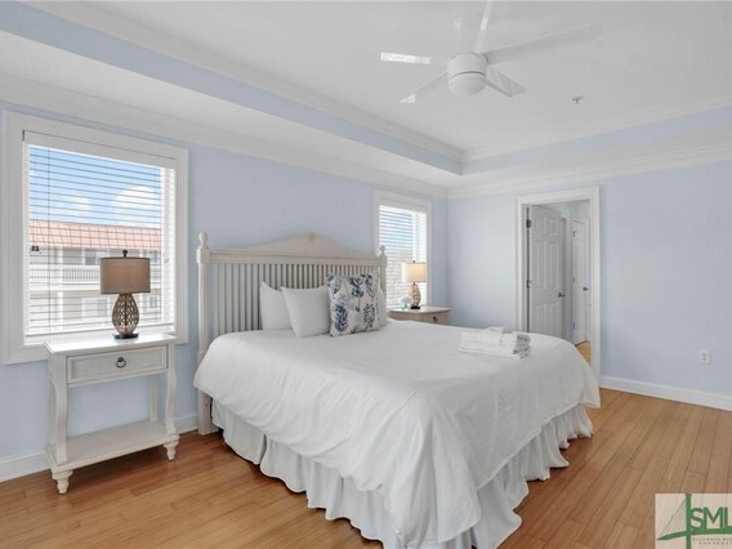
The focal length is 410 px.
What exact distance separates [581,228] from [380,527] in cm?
618

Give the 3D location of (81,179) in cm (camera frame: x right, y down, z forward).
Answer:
(-186, -62, 276)

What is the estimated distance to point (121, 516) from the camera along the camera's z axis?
210cm

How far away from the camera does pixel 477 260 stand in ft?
17.4

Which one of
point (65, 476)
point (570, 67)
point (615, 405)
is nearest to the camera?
point (65, 476)

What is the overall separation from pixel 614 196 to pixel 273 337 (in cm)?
364

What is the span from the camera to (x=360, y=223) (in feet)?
14.6

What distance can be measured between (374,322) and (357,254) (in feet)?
3.69

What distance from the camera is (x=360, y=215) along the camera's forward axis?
14.6 feet

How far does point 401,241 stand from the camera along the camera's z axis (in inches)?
198

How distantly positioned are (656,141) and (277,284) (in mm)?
3483

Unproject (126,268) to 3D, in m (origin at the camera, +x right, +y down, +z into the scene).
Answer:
(-1.45, -0.04, 2.55)

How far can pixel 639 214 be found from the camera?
13.2 feet

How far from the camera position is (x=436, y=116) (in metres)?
3.65

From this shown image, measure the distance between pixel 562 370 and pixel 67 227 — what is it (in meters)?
3.28

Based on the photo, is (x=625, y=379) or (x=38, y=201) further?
(x=625, y=379)

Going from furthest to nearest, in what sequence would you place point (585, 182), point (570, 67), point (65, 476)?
point (585, 182) > point (570, 67) > point (65, 476)

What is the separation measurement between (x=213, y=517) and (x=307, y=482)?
48cm

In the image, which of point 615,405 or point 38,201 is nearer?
point 38,201

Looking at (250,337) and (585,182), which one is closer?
(250,337)

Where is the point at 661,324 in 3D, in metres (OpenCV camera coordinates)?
(2.84, 0.48, 3.91)

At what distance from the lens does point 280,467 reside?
7.91ft

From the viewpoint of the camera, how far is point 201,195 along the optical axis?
10.7 ft
